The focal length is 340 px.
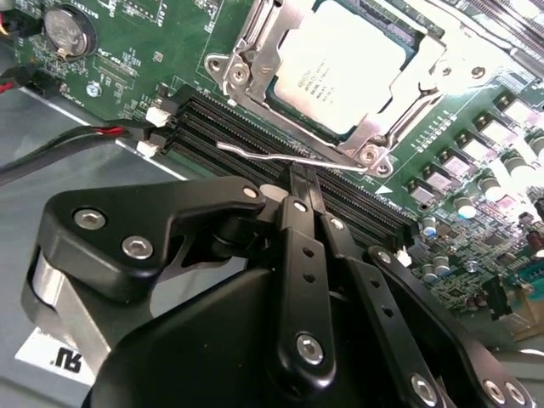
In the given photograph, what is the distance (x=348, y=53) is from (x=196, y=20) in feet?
0.216

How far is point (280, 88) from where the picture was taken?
0.144m

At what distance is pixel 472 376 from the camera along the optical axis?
78 mm

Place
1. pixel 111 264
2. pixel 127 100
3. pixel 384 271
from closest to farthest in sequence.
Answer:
pixel 111 264 → pixel 384 271 → pixel 127 100

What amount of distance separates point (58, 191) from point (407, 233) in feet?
0.563

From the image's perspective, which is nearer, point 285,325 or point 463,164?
point 285,325

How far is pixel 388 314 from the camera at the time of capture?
0.084 m

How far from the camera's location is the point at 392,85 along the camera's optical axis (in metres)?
0.134

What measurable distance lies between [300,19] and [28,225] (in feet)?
0.440

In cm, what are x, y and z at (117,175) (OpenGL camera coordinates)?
(-7.8, 1.4, -17.1)

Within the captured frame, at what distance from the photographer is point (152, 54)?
15.6cm

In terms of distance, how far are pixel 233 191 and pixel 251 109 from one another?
0.065 metres

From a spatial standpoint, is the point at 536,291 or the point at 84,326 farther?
the point at 536,291

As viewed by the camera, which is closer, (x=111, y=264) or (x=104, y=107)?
(x=111, y=264)

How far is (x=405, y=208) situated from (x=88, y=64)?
0.178m

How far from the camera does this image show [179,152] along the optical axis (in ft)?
0.599

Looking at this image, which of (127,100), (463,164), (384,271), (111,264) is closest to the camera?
(111,264)

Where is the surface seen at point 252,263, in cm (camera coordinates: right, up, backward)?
(-0.6, -2.0, -10.9)

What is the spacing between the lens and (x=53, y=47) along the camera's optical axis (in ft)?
0.533

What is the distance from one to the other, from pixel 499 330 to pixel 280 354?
0.187m

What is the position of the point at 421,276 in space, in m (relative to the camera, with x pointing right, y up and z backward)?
(0.093, -0.046, -0.208)

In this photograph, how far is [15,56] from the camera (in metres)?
0.173

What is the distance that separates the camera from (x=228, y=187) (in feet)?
0.360
